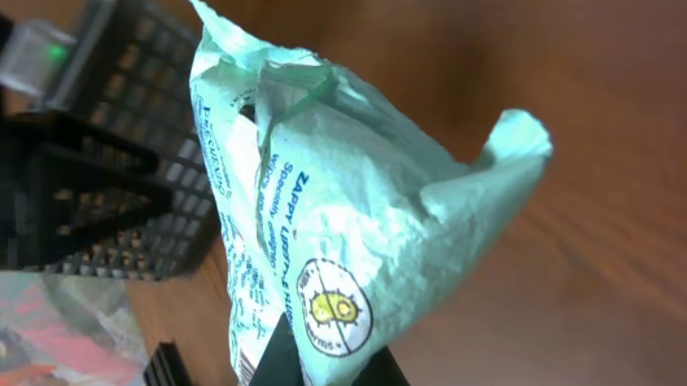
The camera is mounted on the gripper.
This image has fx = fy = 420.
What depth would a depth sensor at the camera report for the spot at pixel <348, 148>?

7 centimetres

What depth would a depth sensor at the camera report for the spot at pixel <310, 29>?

68 centimetres

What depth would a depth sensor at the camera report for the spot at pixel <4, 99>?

22 centimetres

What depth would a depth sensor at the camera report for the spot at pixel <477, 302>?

35 centimetres

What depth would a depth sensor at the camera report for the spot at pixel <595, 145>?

33 centimetres

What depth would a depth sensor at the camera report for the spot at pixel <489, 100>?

40 centimetres

